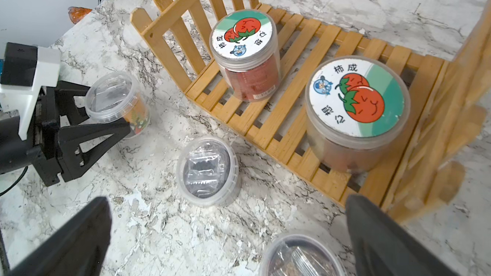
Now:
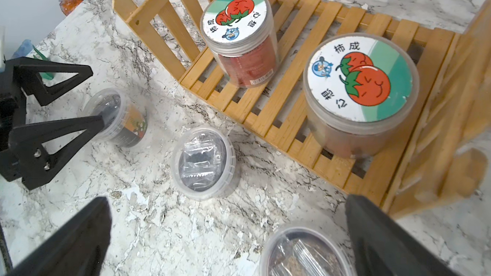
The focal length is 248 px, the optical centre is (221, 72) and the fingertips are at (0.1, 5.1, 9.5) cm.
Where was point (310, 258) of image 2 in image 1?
[308, 265]
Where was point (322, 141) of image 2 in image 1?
[320, 155]
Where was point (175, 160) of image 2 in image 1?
[180, 167]
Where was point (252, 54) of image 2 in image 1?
[257, 70]
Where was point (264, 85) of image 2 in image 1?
[266, 100]
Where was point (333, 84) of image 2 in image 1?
[332, 101]
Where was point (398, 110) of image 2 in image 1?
[391, 128]
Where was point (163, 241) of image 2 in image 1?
[164, 248]
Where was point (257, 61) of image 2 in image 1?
[261, 77]
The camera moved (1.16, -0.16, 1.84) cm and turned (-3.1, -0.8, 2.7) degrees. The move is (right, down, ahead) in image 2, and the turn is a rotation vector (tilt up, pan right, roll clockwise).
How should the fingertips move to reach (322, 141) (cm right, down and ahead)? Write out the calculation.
In image 1: (320, 155)
Lens distortion: small
With the camera's turn undone = (320, 155) rotated by (3.1, 0.8, -2.7) degrees = (326, 136)
Disparity in y = 136 - 141 = -5 px, too small to triangulate
Depth by eye ≈ 24.5 cm
Right of the camera ≈ 10.0 cm
Down from the camera ≈ 6.5 cm
Offset = (right, down, depth) - fingertips = (10.0, 6.5, 24.5) - (0.1, 5.1, 9.5) = (9.9, 1.4, 15.0) cm
Between the fingers? no
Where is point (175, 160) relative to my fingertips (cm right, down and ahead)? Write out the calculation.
In image 1: (180, 167)
Lens distortion: small
With the camera's turn undone = (180, 167) rotated by (3.1, 0.8, -2.7) degrees = (188, 153)
Disparity in x = 188 - 175 = 13 px
Pixels from centre = 188 - 221 = -33 px
Depth = (focal length × move right - pixels from centre × move ahead) / disparity = (248 × 1.16 - (-33) × 1.84) / 13 = (287.68 - (-60.72)) / 13 = 348.4 / 13 = 26.8 cm
Right of the camera ≈ -5.0 cm
Down from the camera ≈ 8.9 cm
Offset = (right, down, depth) - fingertips = (-5.0, 8.9, 26.8) - (0.1, 5.1, 9.5) = (-5.1, 3.8, 17.3) cm
Between the fingers? no
